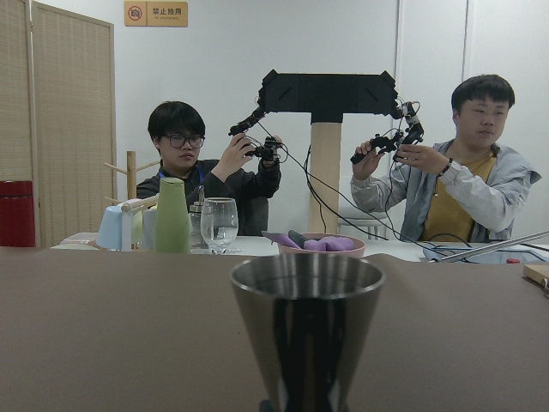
Looking at this photo, is the spot at (471,42) or the spot at (459,281) farther from where the picture was taken?
Answer:
spot at (471,42)
Guess how far the spot at (22,104) is from the lens. Report lengths in millimeters. Just the number.
Answer:
1719
closer to camera: the spot at (129,178) or the spot at (405,43)?
Answer:
spot at (129,178)
Compare the depth of the spot at (130,287) and the spot at (110,353); which is closer to the camera?
Answer:
spot at (110,353)
how far is it the spot at (471,42) to the spot at (22,104)
Report lengths in millimeters. Just the number.
Answer:
2478
If I drew a straight line from the spot at (110,353) to the spot at (129,178), how long would it be, in millimeters? Just the number.
Answer:
825
